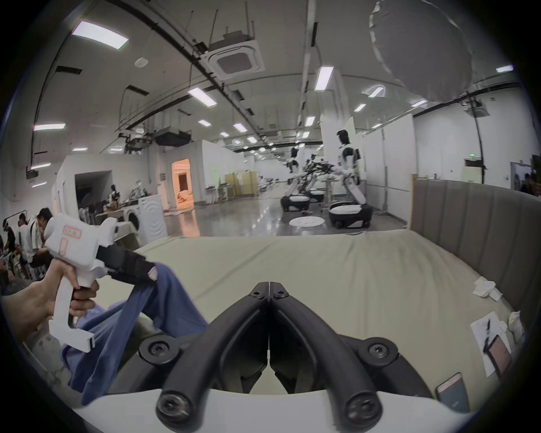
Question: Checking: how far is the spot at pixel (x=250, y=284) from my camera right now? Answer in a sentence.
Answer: The spot at pixel (x=250, y=284) appears at a camera distance of 0.552 m.

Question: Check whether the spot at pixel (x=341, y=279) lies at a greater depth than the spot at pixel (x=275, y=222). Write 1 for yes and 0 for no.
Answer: 0

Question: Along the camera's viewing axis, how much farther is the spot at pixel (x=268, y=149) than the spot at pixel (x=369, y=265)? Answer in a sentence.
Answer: The distance from the camera to the spot at pixel (x=268, y=149) exceeds that to the spot at pixel (x=369, y=265) by 7.133 m.

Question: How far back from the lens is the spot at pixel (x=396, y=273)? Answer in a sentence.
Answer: The z-distance from the camera to the spot at pixel (x=396, y=273) is 0.461 m.

